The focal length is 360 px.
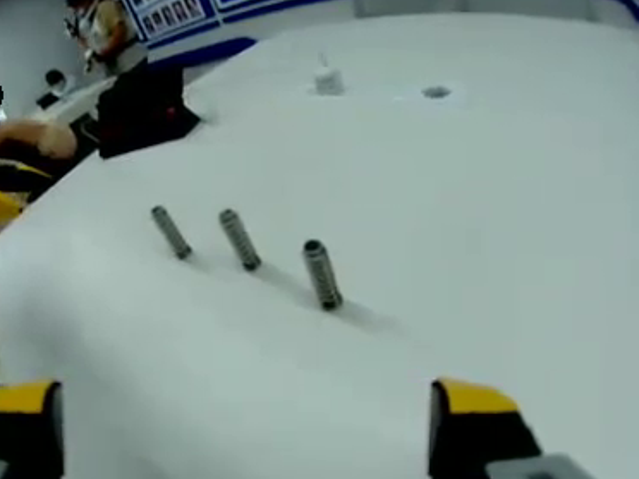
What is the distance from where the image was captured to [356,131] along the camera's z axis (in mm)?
428

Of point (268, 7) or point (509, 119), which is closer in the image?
point (509, 119)

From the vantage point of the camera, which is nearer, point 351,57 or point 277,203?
point 277,203

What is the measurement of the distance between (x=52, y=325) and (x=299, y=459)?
298 mm

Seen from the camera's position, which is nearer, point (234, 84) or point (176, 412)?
point (176, 412)

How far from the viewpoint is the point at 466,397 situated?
94 millimetres

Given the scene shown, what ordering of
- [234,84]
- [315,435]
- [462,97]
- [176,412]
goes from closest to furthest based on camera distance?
[315,435], [176,412], [462,97], [234,84]

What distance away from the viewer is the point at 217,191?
40.6cm

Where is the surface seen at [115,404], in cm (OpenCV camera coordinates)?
(-14.6, 12.8, 21.9)

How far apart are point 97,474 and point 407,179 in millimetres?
358

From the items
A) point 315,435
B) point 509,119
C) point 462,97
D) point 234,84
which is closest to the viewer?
point 315,435

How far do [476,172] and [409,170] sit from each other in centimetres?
6.7

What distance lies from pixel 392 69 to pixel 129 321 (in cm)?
54.5

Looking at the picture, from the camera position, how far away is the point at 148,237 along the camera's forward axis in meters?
0.372

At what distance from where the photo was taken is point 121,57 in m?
1.977

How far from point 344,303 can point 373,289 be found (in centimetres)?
2.3

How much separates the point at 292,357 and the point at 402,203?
16.5 centimetres

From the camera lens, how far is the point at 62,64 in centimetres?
323.9

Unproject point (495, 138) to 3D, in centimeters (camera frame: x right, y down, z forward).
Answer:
(19.6, -10.4, 34.9)

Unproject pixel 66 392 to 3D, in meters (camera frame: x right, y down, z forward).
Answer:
(-0.207, 0.137, 0.231)

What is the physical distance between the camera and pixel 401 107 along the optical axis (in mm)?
446

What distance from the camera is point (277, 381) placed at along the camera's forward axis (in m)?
0.217

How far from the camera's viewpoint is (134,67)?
208.7 centimetres
